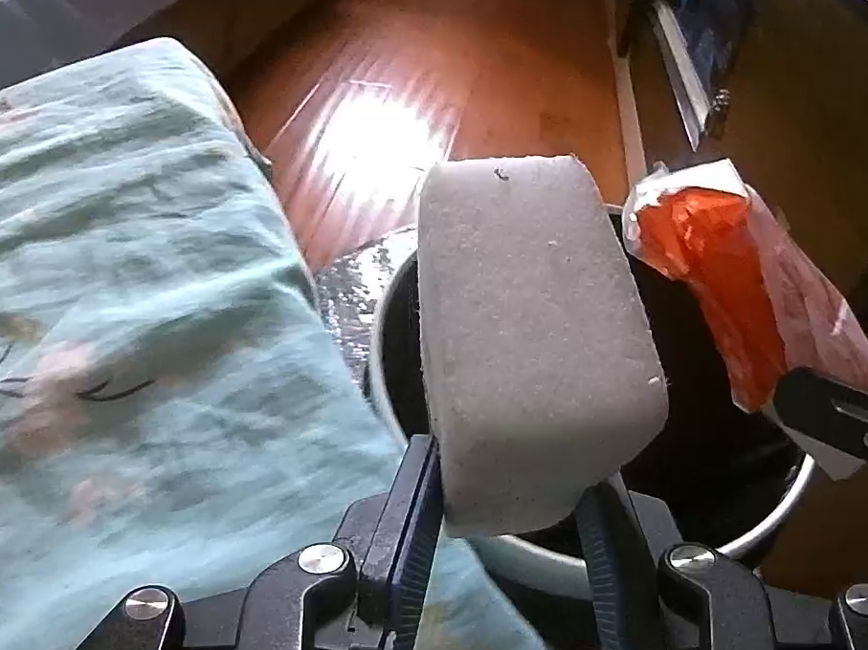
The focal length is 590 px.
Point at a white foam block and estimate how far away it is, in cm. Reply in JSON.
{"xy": [531, 332], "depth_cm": 7.6}
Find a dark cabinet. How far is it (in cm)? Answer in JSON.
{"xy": [865, 74], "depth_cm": 32.4}
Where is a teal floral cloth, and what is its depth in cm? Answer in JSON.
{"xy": [82, 283], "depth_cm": 18.1}
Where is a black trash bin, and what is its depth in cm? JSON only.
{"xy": [760, 514], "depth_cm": 21.2}
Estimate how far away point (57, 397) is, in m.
0.147
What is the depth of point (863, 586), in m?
0.065
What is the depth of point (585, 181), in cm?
9.2
